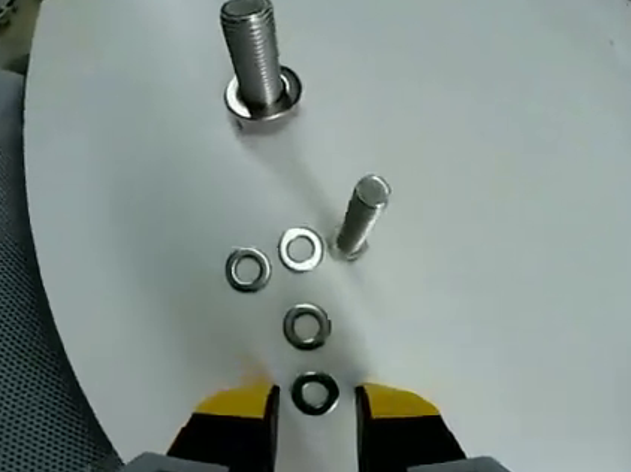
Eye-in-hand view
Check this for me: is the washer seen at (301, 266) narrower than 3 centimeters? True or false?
true
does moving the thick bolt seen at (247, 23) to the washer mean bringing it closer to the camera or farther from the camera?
farther
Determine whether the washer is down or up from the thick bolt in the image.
down
